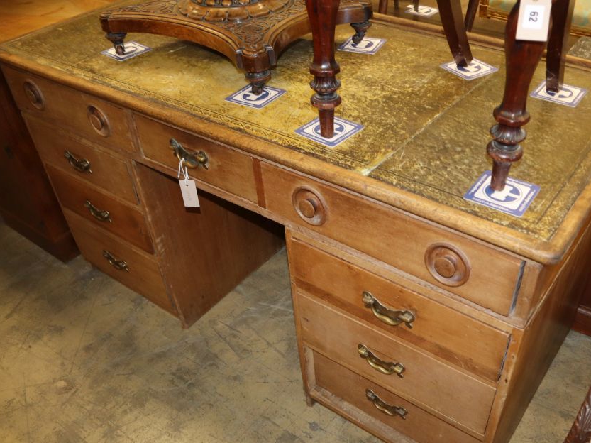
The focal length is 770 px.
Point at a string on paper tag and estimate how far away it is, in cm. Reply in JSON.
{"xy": [187, 187], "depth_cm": 152.3}
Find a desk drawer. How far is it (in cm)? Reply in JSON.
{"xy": [397, 239], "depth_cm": 127.5}
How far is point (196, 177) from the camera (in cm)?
152.0
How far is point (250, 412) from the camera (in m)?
1.830
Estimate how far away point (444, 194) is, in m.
1.216
